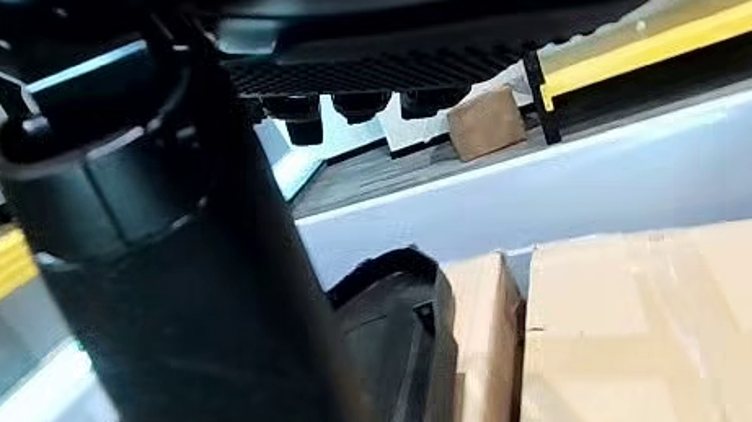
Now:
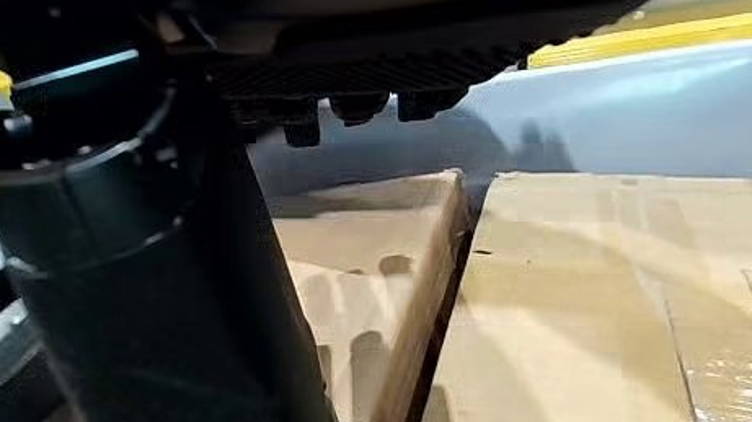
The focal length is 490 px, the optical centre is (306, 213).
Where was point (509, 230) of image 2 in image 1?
[556, 303]
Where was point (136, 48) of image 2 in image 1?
on the gripper
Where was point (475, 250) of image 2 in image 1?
[530, 327]
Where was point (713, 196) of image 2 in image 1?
[732, 242]
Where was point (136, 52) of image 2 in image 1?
on the gripper
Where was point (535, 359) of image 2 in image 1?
out of view
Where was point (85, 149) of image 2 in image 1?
on the gripper
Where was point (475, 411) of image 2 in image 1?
out of view
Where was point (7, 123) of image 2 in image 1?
on the gripper
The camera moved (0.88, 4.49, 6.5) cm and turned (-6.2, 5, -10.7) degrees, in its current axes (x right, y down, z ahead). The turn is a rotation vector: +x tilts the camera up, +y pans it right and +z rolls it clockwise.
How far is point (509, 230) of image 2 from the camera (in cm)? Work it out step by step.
Match in image 1: (556, 303)
Lens distortion: small
Without the rotation = (556, 303) rotated by (6.2, -5, 10.7) degrees = (486, 285)
Disparity in y = 285 - 230 = 55 px
Pixels from centre = 285 - 213 = 72 px
Depth = (focal length * move down - pixels from centre * move ahead) / disparity = (490 * 4.49 - 72 * 6.5) / 55 = (2200.1 - 468) / 55 = 1732.1 / 55 = 31.5 cm
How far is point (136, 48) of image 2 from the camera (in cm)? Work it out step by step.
Match in image 1: it moves with the camera, so can't triangulate
Depth by eye ≈ 5.9 cm
